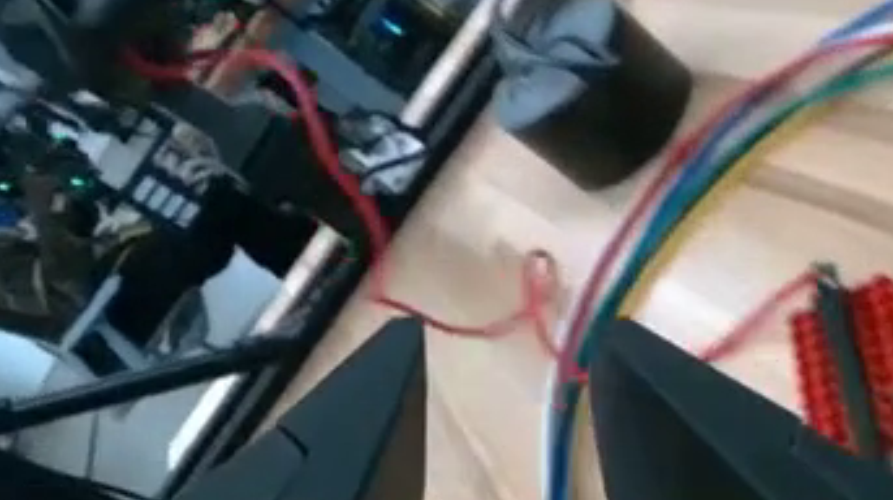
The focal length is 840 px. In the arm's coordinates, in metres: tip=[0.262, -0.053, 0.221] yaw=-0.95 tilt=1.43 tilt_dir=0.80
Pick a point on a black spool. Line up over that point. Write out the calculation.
Black spool: at (594, 87)
Where the gripper would land: below the image
Error right in the image ~ -0.056 m
Error up in the image ~ 0.353 m
Image right, in the arm's axes = (cos(yaw), sin(yaw)) = (cos(-0.95), sin(-0.95)) = (0.582, -0.813)
Image up, in the arm's axes = (-sin(yaw), cos(yaw)) = (0.813, 0.582)
Move = error right * image right + error up * image up = -0.056 * (0.582, -0.813) + 0.353 * (0.813, 0.582) = (0.254, 0.251) m
Goal = tip + move = (0.262, -0.053) + (0.254, 0.251) = (0.516, 0.198) m
Length of the move = sqrt(0.254**2 + 0.251**2) = 0.357 m
Lined up before moving (within 0.02 m)? 0.357 >= 0.02, so no
